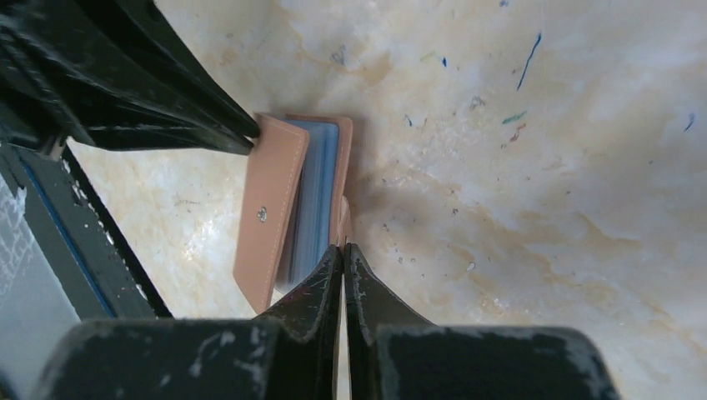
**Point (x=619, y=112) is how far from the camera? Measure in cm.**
15 cm, roughly.

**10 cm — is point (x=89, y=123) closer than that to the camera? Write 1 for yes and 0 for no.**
0

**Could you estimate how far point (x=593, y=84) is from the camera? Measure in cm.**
That's 15 cm.

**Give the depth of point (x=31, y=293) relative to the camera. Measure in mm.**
Roughly 437 mm.

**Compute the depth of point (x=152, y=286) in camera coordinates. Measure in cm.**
Looks like 33 cm.

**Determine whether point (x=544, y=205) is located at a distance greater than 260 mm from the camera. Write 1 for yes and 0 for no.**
0

